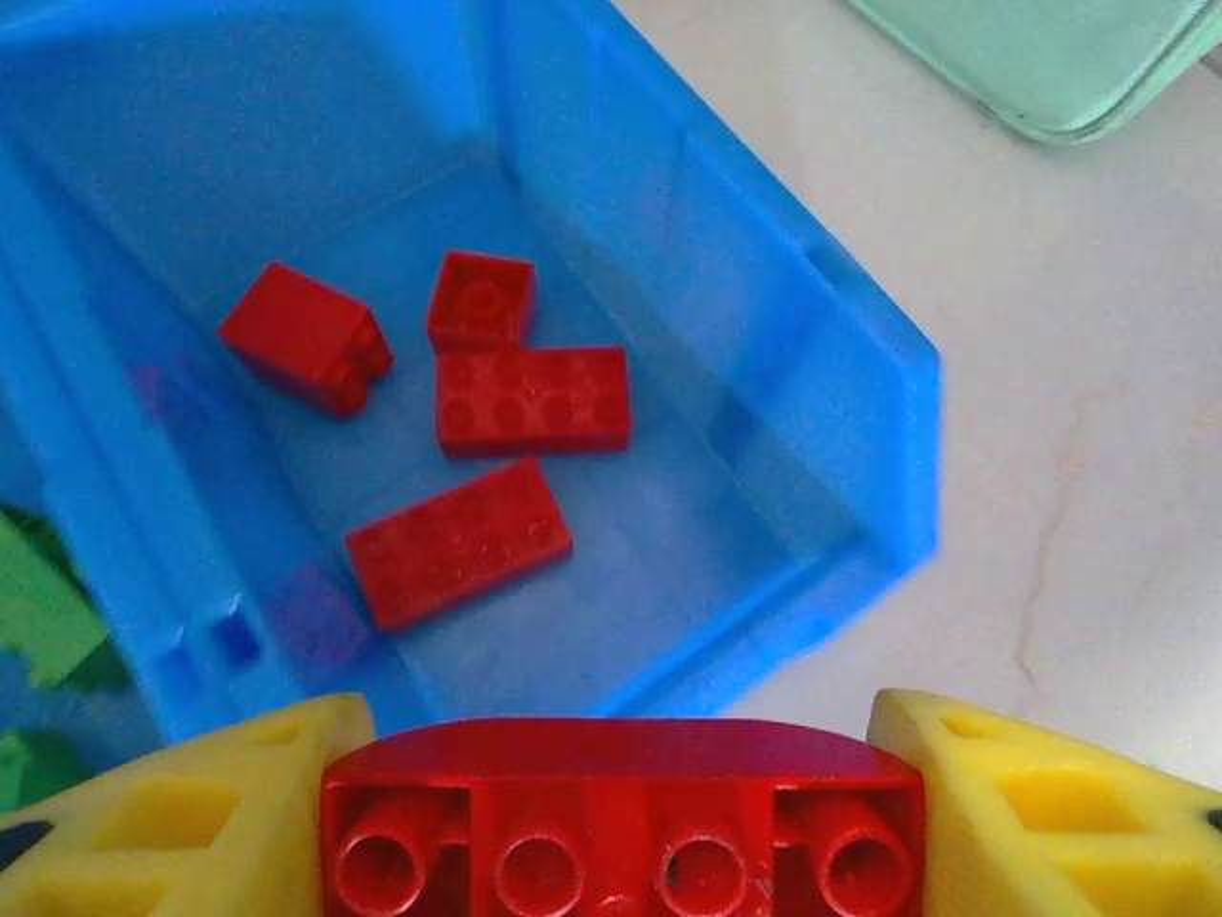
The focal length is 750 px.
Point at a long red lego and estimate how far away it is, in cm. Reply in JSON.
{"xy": [485, 816], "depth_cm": 6.6}
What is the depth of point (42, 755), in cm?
18.8
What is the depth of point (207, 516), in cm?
13.8
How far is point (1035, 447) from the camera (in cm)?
27.2
